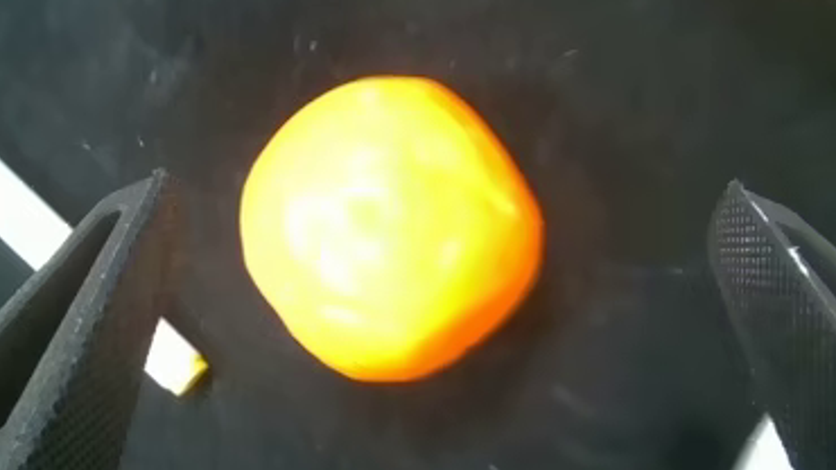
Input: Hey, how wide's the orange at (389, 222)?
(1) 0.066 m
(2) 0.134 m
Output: (1) 0.066 m
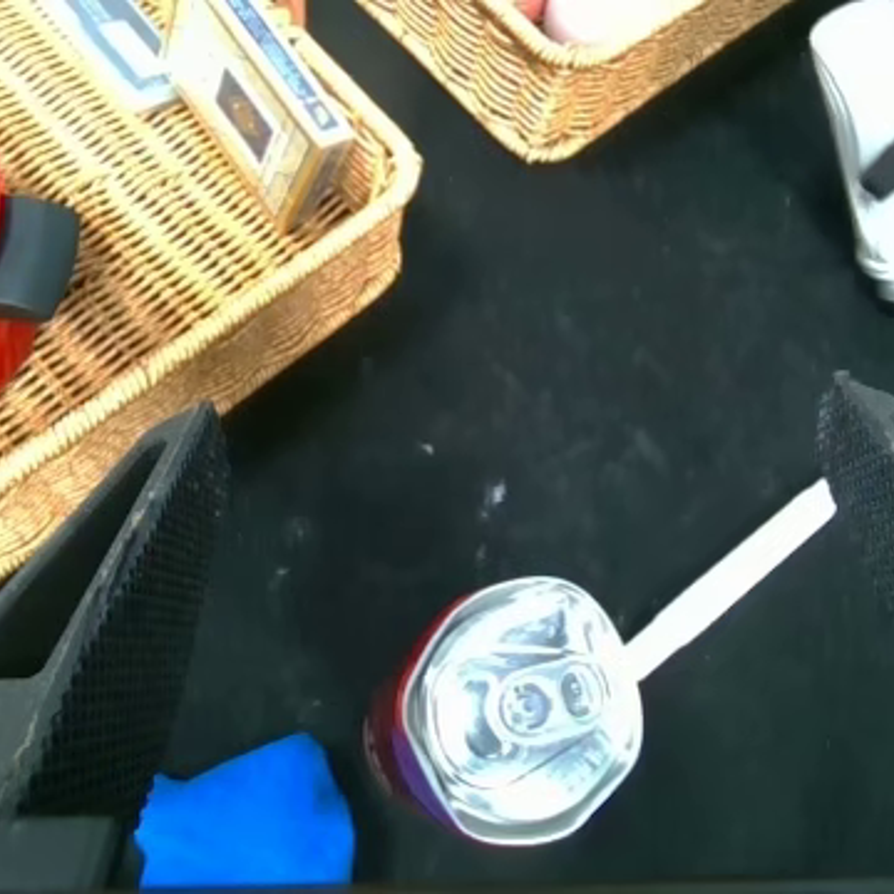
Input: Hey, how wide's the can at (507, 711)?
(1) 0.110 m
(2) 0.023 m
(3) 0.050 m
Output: (3) 0.050 m
